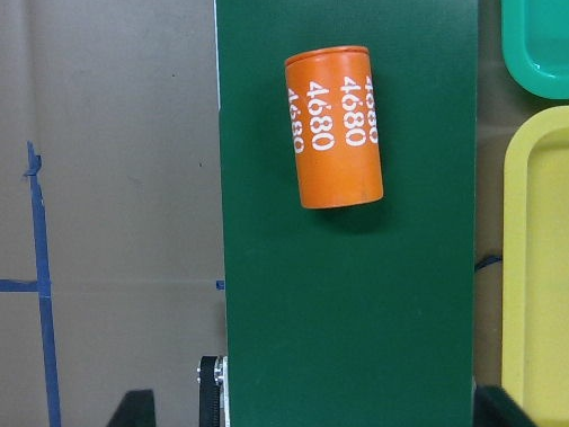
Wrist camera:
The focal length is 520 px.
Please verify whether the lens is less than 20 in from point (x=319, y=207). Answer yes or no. Yes.
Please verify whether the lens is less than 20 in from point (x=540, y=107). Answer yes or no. Yes.
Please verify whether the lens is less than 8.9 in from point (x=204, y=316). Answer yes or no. No.
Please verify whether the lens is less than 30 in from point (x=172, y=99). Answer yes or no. Yes.
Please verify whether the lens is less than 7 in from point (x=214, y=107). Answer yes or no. No.
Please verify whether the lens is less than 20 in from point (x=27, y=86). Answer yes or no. Yes.
